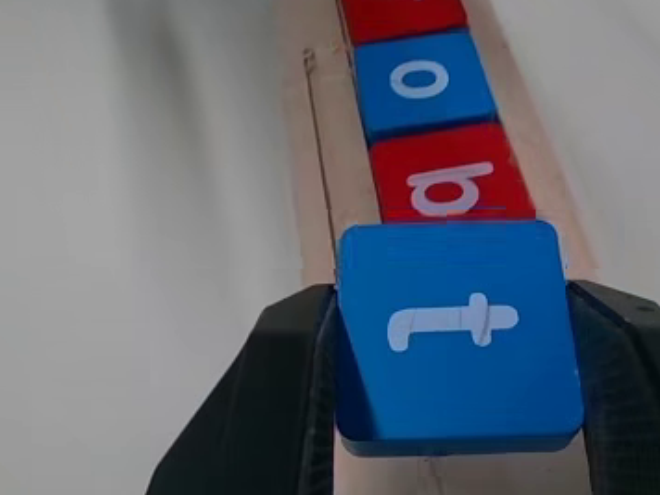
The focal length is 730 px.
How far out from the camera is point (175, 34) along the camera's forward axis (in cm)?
20.8

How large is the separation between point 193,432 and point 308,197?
0.101 metres

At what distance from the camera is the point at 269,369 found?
75mm

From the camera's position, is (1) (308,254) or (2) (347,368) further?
(1) (308,254)

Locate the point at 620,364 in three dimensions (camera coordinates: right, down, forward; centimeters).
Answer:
(3.1, 1.3, 7.7)

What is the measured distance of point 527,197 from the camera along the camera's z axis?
153 mm

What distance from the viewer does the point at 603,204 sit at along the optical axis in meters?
0.161

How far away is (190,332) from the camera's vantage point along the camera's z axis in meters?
0.155

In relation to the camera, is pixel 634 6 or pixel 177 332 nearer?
pixel 177 332

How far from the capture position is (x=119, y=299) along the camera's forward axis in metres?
0.162

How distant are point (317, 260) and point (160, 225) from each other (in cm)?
4.0

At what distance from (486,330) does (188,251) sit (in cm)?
9.0

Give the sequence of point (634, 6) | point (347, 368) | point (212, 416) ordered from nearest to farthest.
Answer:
point (212, 416)
point (347, 368)
point (634, 6)

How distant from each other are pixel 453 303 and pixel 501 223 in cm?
1.4

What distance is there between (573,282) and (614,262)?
0.061 meters

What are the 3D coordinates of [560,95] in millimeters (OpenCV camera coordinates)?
(58, -38, 181)

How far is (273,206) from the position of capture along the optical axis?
170 mm

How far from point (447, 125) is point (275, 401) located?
0.111 meters

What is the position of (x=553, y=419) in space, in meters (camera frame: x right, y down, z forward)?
(0.027, 0.021, 0.088)

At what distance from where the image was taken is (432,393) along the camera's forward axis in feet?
0.297

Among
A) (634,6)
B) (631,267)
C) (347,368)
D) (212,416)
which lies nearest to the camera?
(212,416)

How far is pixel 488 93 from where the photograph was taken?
0.171 metres
